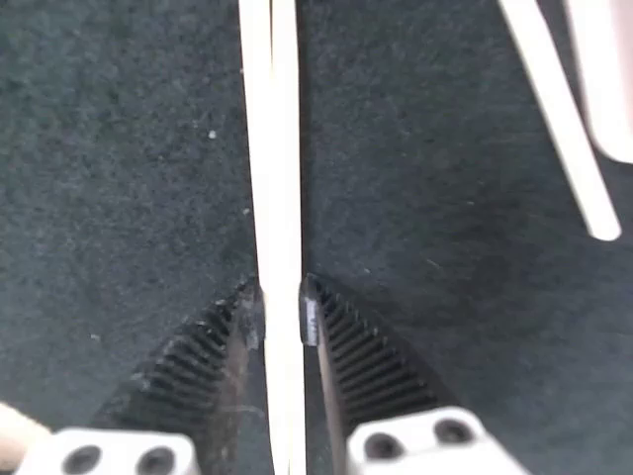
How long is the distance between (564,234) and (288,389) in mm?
96

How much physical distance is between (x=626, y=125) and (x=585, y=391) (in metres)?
0.10

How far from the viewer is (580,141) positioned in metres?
0.12

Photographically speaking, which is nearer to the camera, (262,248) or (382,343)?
(382,343)

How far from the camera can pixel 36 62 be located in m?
0.10

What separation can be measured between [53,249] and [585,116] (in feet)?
0.46

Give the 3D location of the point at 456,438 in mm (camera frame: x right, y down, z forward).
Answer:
(25, 36, 78)

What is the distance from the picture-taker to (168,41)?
0.10 meters

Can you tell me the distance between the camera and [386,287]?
0.14 metres

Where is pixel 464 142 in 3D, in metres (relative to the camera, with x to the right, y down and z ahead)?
(0.041, -0.023, 0.119)

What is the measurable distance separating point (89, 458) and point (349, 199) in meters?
0.08

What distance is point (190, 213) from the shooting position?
11.9cm

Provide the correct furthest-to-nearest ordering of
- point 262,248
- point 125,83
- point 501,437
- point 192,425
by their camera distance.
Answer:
point 501,437 > point 262,248 > point 125,83 > point 192,425

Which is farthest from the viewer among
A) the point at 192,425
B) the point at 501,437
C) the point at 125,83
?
the point at 501,437

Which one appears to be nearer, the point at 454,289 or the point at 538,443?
the point at 454,289

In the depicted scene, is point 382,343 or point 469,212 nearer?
point 382,343

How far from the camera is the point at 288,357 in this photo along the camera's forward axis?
0.444 feet

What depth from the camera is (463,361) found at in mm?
154

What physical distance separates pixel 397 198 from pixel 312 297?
0.118 ft

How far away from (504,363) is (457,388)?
0.061 feet

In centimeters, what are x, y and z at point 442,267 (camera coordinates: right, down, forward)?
(4.0, 1.1, 13.6)

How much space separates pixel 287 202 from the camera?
11.9 centimetres

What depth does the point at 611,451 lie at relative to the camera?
7.27 inches
